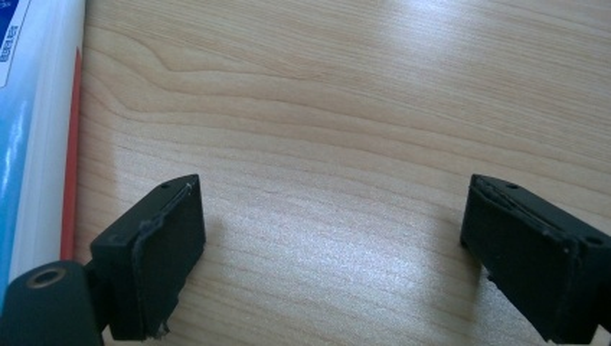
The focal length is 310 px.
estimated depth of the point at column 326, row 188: 4.4 in
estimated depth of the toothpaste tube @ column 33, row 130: 3.7 in
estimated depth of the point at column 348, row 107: 5.1 in
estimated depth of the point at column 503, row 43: 5.7 in
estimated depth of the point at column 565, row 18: 6.0 in
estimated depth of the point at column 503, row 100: 5.1 in
